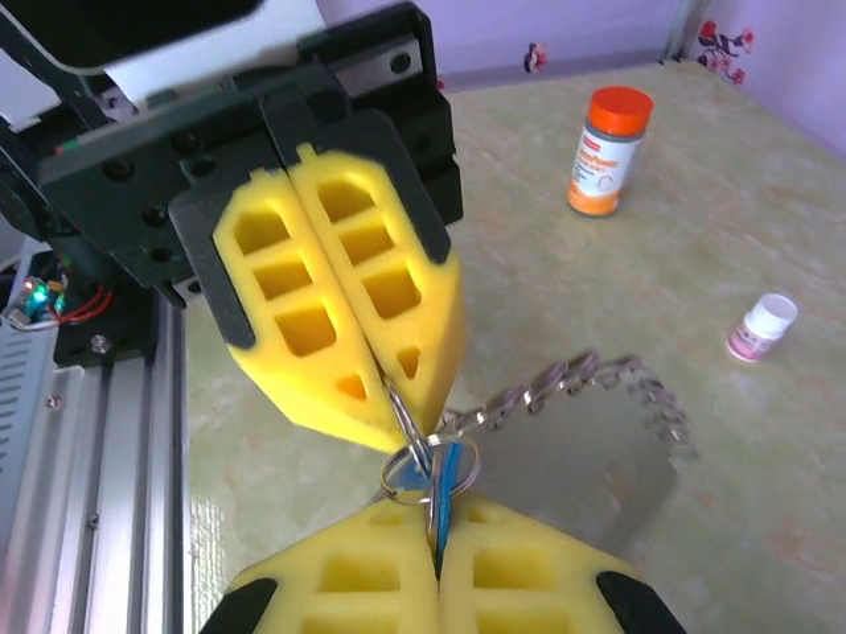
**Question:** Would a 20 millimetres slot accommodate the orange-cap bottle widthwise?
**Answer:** no

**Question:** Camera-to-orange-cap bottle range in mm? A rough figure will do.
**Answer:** The orange-cap bottle has a depth from the camera of 425 millimetres.

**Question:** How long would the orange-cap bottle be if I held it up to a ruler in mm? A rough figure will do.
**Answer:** The actual length of the orange-cap bottle is close to 115 millimetres.

